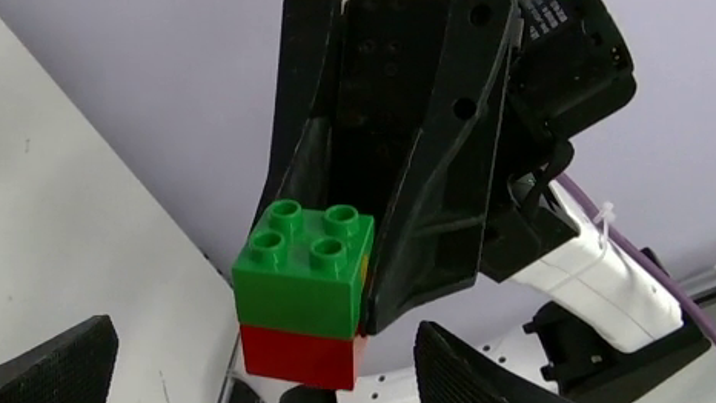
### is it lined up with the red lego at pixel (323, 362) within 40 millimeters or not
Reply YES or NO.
YES.

